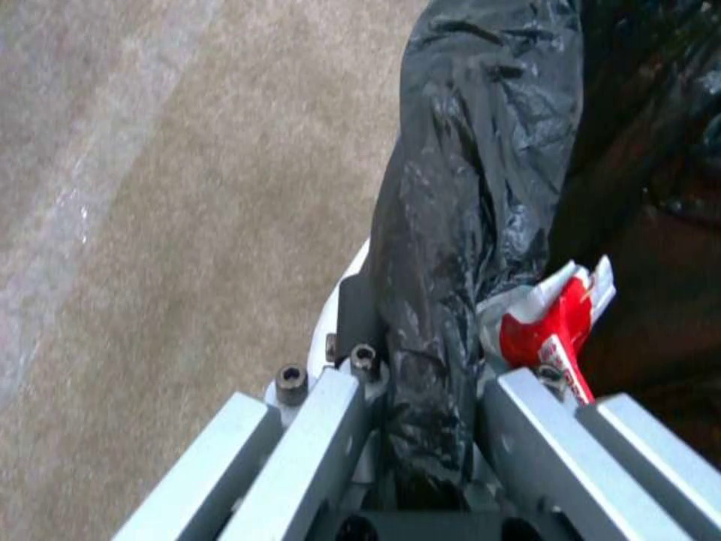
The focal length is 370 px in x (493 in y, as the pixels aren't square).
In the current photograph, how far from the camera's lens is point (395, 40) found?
22.40 inches

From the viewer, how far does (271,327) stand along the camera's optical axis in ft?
1.40

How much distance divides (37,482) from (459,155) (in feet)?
1.42

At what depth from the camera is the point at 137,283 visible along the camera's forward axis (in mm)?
393

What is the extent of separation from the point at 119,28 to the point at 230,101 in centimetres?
14.1

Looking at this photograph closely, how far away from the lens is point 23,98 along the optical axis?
389mm

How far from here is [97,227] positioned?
15.37 inches

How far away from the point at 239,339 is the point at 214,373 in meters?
0.04

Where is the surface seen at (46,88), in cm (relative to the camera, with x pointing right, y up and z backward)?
(-34.5, 15.1, -39.8)

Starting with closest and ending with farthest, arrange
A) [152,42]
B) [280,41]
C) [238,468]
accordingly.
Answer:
[238,468], [152,42], [280,41]

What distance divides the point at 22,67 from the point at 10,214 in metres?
0.13

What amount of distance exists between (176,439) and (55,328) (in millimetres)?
144

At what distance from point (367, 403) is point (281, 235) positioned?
1.236 feet

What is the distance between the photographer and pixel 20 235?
365 millimetres

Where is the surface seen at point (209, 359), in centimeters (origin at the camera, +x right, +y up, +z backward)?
(-16.5, -7.3, -40.1)

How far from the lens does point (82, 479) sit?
0.34 m

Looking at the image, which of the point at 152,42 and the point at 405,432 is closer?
the point at 405,432

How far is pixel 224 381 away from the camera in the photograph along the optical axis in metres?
0.40

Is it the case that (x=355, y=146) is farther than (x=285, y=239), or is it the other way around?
(x=355, y=146)

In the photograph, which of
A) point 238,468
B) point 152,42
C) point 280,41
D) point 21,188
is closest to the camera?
point 238,468

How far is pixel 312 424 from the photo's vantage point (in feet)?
0.25

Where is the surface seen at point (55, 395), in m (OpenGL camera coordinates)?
(-0.293, -0.090, -0.349)

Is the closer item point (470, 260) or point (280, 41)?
point (470, 260)
